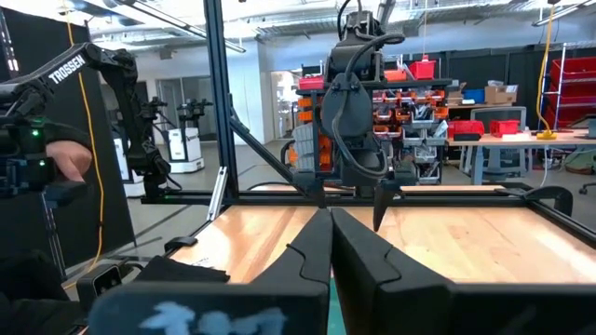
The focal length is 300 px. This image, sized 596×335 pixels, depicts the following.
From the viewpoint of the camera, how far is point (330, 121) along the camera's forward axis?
0.366 meters

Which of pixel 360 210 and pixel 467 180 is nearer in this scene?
pixel 360 210

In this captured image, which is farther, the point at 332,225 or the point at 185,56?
the point at 185,56

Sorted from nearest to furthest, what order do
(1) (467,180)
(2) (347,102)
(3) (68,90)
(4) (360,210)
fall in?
(2) (347,102) → (4) (360,210) → (3) (68,90) → (1) (467,180)

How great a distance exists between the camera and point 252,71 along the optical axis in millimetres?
4650

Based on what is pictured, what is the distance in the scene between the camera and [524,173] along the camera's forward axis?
9.377 feet

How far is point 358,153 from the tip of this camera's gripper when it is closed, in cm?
30.5

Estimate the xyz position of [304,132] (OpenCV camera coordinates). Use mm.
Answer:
(53, -341, 2838)

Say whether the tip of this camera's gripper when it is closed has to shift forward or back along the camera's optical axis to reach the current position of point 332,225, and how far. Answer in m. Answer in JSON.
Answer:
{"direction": "back", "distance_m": 0.022}

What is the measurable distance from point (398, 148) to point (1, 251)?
2.696 m

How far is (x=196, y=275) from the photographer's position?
0.457 metres

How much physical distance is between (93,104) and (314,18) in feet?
11.040

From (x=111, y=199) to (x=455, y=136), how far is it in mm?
2734

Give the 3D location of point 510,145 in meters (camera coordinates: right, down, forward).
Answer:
(1.410, -0.156, 1.997)

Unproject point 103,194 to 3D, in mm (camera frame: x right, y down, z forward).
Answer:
(-1563, 201, 2397)

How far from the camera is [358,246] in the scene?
7.4 cm

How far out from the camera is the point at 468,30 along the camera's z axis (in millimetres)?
4271

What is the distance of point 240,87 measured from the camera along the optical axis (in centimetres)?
468.1

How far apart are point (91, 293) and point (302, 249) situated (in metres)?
0.447

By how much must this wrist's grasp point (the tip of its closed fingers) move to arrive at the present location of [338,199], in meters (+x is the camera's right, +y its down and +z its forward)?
(0.089, 0.059, 0.656)

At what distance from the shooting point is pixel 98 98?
7.748 ft

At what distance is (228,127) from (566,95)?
14.013ft

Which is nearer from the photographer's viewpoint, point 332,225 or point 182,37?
point 332,225

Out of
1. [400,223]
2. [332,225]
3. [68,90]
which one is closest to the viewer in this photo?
[332,225]

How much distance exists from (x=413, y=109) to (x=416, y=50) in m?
2.807

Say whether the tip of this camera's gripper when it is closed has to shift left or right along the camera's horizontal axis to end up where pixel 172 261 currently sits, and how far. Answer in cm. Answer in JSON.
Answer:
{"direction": "left", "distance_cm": 20.8}

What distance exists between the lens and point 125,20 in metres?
4.523
